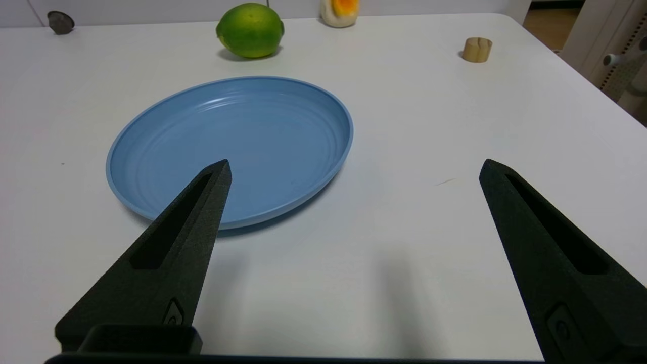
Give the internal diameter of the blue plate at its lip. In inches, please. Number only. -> 7.5
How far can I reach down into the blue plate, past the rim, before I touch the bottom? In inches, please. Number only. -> 0.9
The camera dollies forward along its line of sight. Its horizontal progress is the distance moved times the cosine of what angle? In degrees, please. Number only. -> 43
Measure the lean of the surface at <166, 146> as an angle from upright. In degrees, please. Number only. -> 81
